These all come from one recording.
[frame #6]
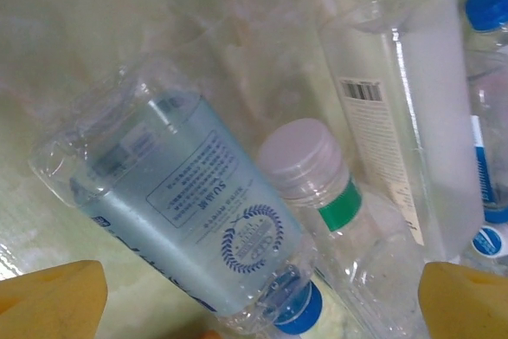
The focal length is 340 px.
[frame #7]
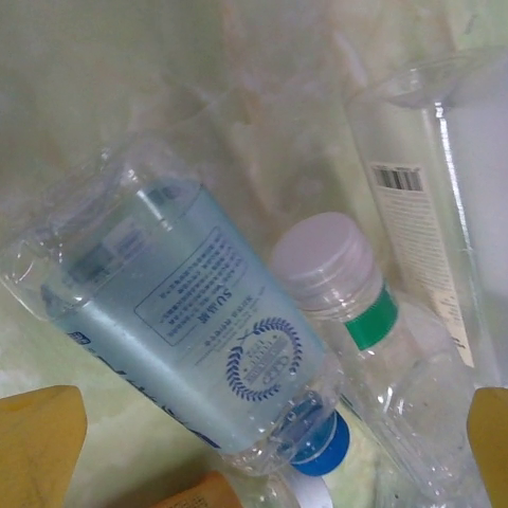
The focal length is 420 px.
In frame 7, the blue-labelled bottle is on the left.
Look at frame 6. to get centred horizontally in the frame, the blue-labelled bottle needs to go right.
